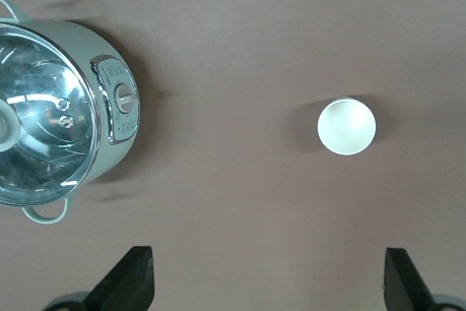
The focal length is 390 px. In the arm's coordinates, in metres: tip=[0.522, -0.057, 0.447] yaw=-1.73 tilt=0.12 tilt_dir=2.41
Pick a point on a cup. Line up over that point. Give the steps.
Cup: pixel (345, 123)
Spot straight below the gripper: (305, 106)
Gap right in the picture ≈ 0.058 m
Gap up in the picture ≈ -0.015 m
Picture right, in the arm's axes = (cos(yaw), sin(yaw)) = (cos(-1.73), sin(-1.73)) = (-0.159, -0.987)
Picture up, in the arm's axes = (-sin(yaw), cos(yaw)) = (0.987, -0.159)
Move = gap right * picture right + gap up * picture up = 0.058 * (-0.159, -0.987) + (-0.015) * (0.987, -0.159) = (-0.024, -0.055) m
Goal = tip + move = (0.522, -0.057) + (-0.024, -0.055) = (0.498, -0.112) m
Distance to move = sqrt((-0.024)^2 + (-0.055)^2) = 0.060 m
Lined up before the move (within 0.02 m)? 0.060 >= 0.02, so no
